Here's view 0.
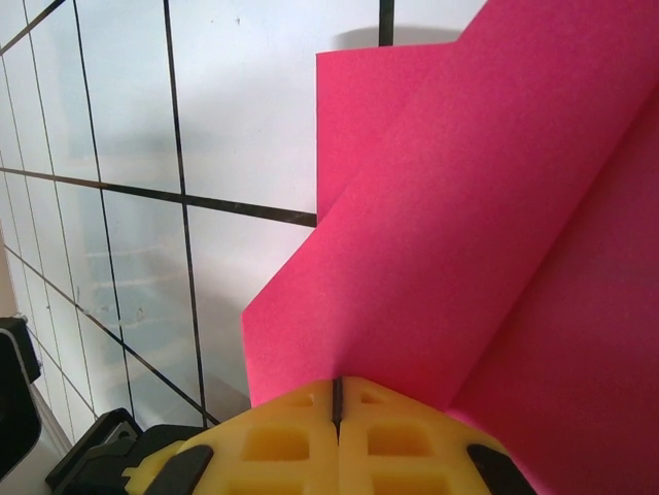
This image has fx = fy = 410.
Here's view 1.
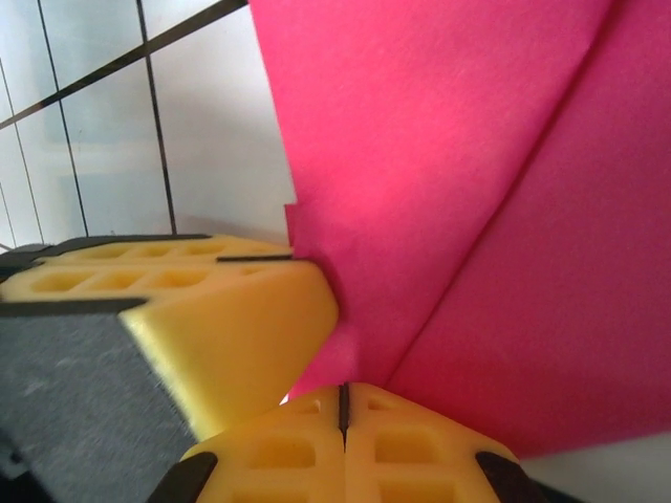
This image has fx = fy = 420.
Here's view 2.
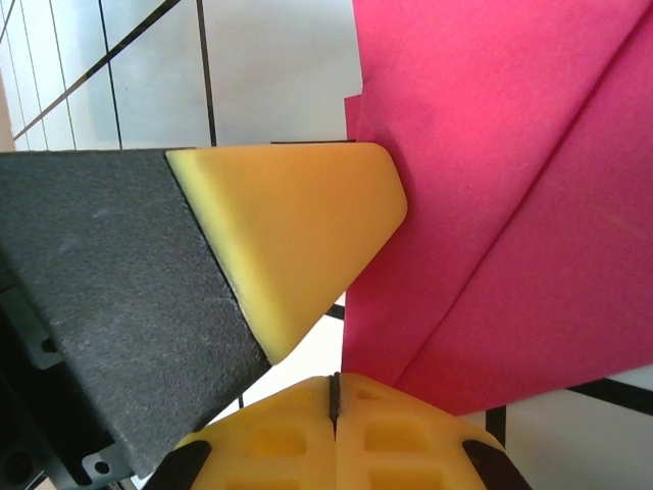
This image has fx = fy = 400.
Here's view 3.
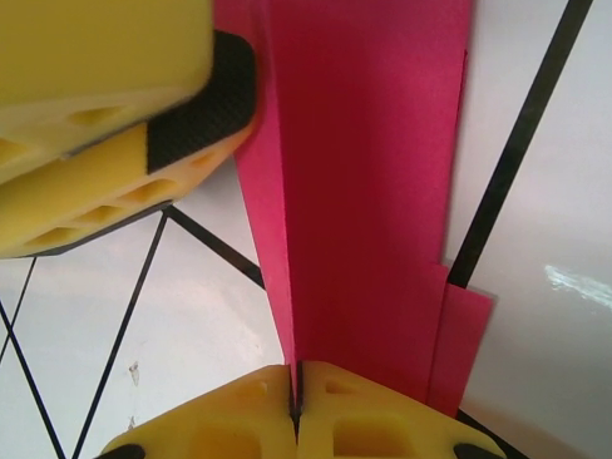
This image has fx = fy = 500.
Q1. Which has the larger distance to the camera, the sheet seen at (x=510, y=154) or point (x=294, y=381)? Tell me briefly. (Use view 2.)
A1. That would be point (x=294, y=381).

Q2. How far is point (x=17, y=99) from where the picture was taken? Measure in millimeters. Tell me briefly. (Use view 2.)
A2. Somewhere near 425 millimetres.

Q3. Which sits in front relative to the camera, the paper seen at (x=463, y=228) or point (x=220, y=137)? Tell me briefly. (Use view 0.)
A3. The paper seen at (x=463, y=228) is closest.

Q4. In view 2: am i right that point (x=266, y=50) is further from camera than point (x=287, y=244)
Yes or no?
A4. yes

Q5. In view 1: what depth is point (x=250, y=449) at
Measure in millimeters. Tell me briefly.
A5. Its depth is about 66 millimetres.

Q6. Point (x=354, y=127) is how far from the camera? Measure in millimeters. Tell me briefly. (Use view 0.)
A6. It's about 88 millimetres away.

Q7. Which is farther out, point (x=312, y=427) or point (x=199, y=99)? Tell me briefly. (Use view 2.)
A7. Probably point (x=199, y=99).

